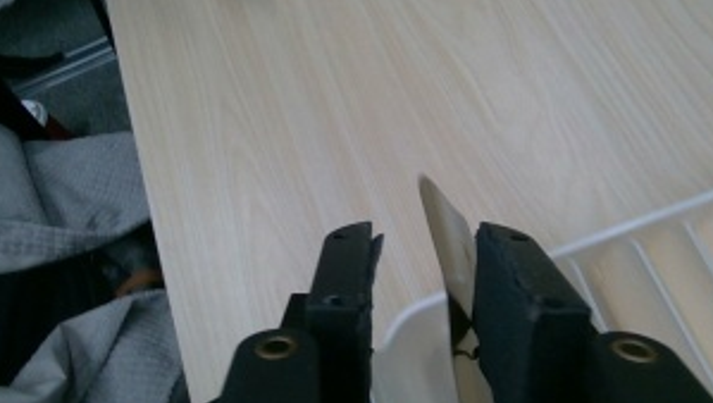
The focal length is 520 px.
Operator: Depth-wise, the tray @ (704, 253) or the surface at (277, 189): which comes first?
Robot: the tray @ (704, 253)
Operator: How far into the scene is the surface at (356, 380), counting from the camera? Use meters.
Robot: 0.076 meters
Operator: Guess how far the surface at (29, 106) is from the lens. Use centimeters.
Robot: 117.5 centimeters
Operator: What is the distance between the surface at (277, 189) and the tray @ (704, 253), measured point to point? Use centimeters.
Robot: 24.2 centimeters
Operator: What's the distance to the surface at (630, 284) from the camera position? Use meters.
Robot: 0.257 meters
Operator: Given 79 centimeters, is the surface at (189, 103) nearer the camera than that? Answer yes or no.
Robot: yes
